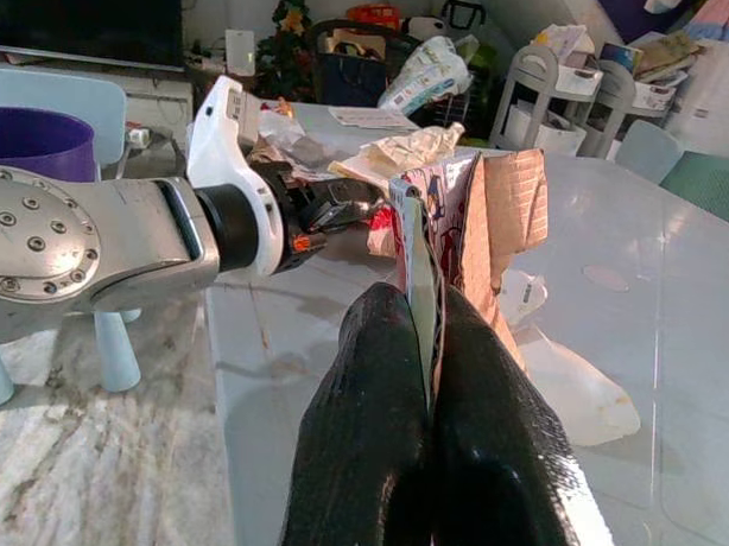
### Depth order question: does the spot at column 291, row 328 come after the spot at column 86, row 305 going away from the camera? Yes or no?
yes

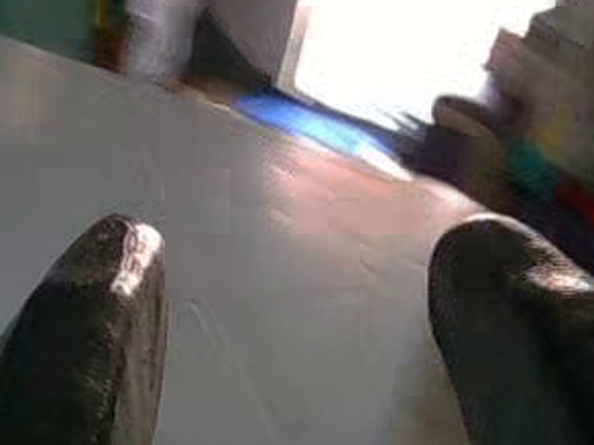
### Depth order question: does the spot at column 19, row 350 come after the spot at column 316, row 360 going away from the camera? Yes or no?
no

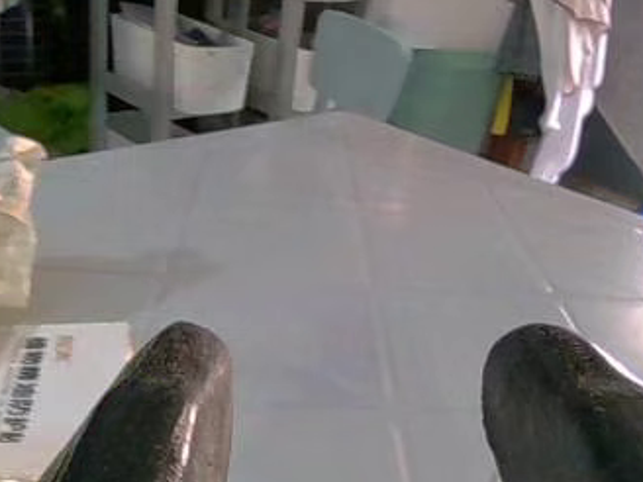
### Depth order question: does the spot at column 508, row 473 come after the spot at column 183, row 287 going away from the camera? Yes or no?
no

